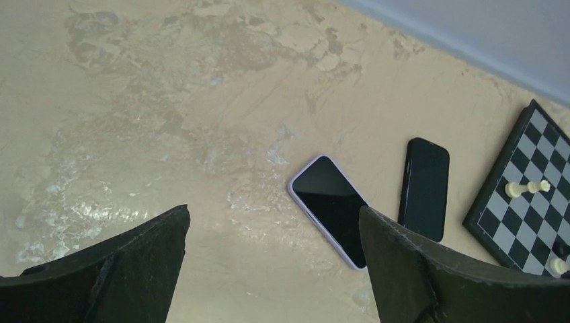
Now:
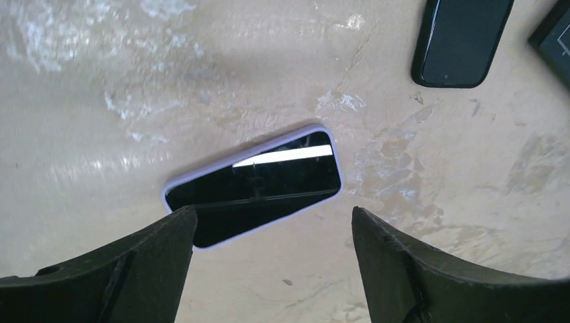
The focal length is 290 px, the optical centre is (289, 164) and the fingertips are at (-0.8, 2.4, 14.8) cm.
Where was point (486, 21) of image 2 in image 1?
[435, 204]
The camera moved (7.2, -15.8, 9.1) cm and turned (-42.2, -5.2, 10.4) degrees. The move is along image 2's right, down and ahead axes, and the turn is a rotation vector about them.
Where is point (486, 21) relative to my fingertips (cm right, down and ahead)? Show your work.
Same point in image 1: (435, 204)
Lens distortion: small
Corrected for the turn = (435, 204) rotated by (42.2, 5.2, -10.4) degrees = (496, -82)
Shift in y = -82 - 21 = -103 px
Pixels from centre = -82 - 164 = -246 px
Depth = (focal length * move down - pixels from centre * move ahead) / shift = (290 * (-15.8) - (-246) * 9.1) / (-103) = (-4582 - (-2238.6)) / (-103) = -2343.4 / (-103) = 22.8 cm
Right of the camera ~ 15.8 cm
Down from the camera ~ -11.3 cm
From the fingertips = (right, down, depth) - fingertips = (15.8, -11.3, 22.8) - (-0.8, 2.4, 14.8) = (16.6, -13.7, 8.0) cm
Between the fingers? no
